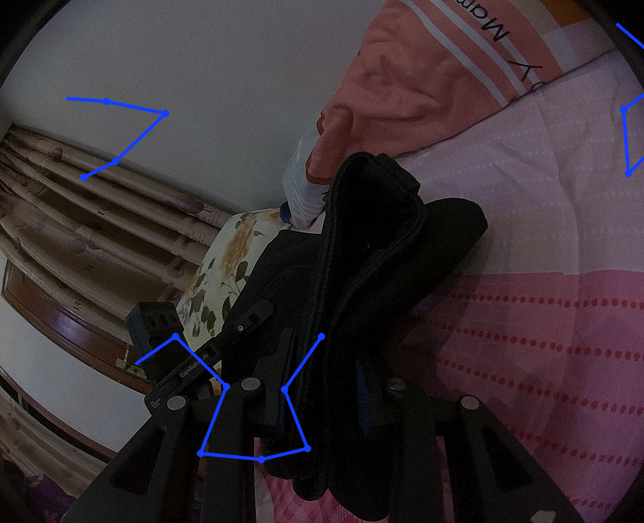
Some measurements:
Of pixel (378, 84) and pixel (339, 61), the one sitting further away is pixel (339, 61).
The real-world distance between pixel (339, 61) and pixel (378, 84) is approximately seventeen centimetres.
